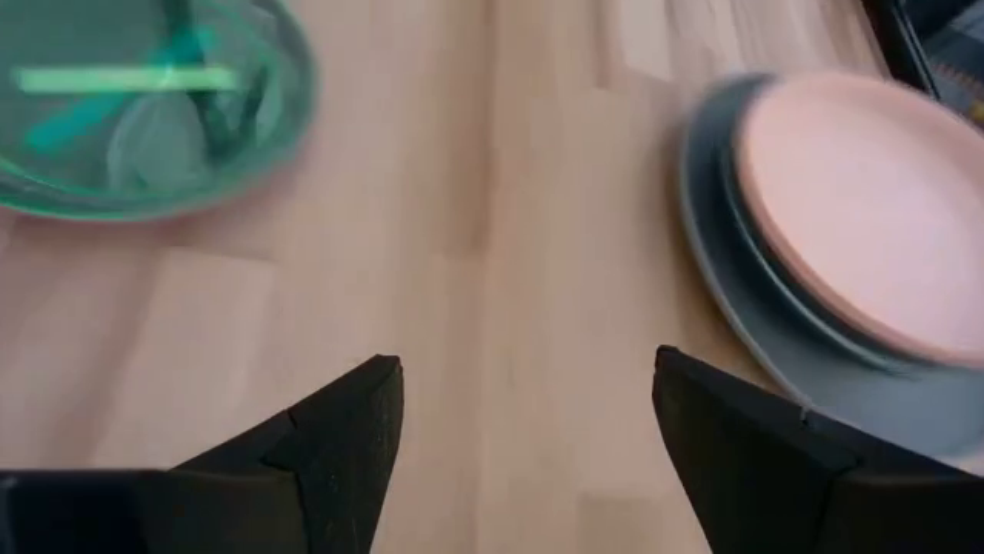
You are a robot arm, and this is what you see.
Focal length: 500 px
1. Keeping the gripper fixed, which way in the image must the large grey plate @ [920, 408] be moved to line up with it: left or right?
left
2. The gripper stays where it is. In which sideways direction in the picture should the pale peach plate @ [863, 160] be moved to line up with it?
left
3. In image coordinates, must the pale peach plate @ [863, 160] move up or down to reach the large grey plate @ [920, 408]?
down
